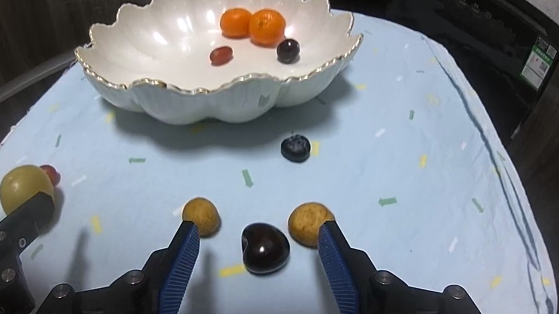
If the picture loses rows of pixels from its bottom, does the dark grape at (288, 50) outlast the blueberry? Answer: yes
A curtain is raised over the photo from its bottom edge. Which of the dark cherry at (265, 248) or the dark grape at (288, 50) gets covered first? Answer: the dark cherry
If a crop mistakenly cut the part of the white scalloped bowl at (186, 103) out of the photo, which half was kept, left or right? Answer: right
